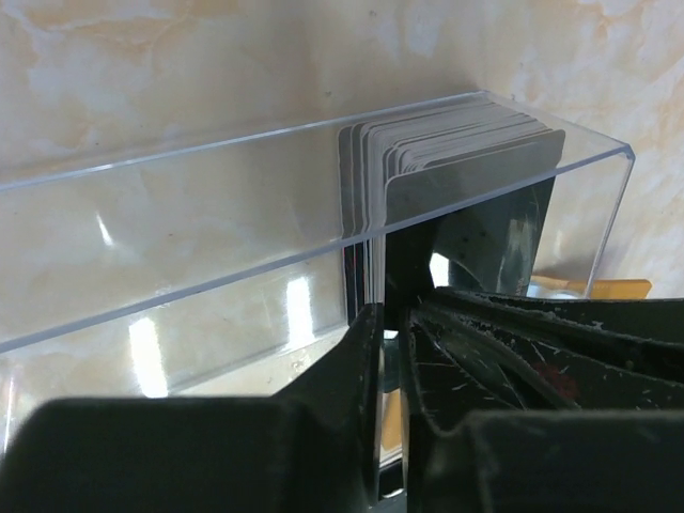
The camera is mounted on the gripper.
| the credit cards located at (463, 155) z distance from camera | 13.2 cm |
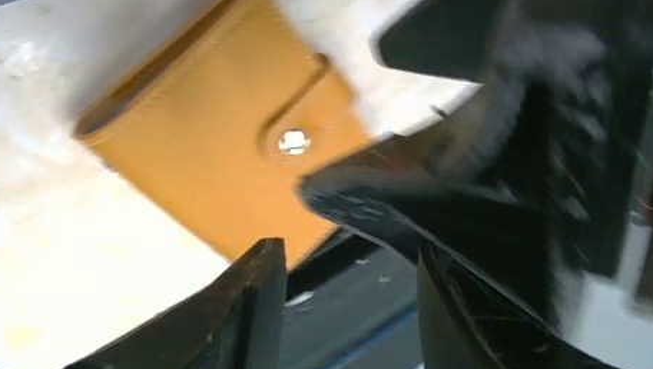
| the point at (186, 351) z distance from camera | 8.3 cm |
